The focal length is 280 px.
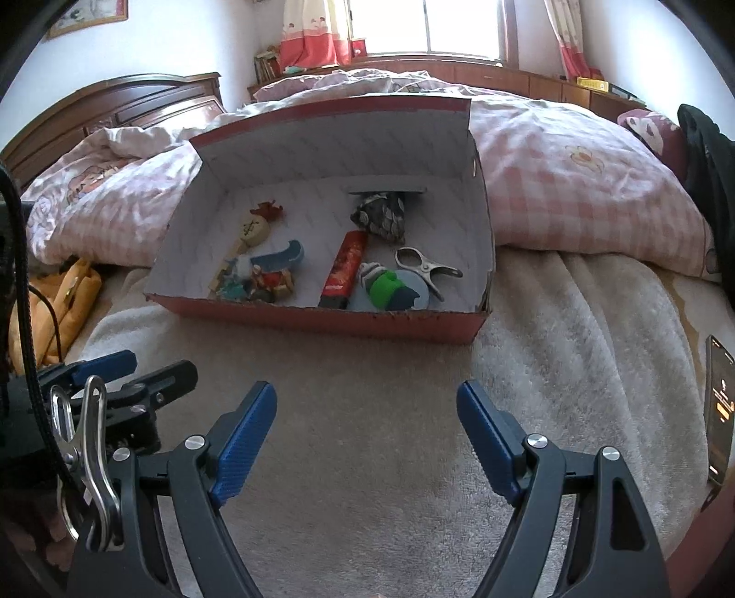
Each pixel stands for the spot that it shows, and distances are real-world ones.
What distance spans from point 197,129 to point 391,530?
816 mm

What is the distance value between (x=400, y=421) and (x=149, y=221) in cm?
39.8

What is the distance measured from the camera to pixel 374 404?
162mm

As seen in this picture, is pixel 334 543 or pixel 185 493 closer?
pixel 185 493

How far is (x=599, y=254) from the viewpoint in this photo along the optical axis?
0.211 m

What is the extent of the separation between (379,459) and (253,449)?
0.254ft

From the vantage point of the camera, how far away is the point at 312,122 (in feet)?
0.676

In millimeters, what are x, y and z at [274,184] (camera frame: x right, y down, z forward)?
(-105, -140, 283)

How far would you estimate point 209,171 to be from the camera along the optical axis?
0.853 feet

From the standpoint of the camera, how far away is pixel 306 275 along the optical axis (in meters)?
0.226

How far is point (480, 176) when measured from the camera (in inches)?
7.00

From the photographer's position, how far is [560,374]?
0.152 meters

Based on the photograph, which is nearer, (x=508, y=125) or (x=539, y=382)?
(x=539, y=382)

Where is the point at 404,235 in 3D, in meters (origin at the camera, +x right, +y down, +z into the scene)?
(0.031, -0.061, 0.227)

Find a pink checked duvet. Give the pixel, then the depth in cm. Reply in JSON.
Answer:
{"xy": [573, 193], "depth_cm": 20.2}

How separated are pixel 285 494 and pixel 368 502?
0.046 metres

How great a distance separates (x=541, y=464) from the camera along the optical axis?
0.193 feet

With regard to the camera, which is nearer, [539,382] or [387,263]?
[539,382]

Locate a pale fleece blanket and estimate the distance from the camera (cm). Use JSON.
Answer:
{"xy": [377, 414], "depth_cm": 15.7}
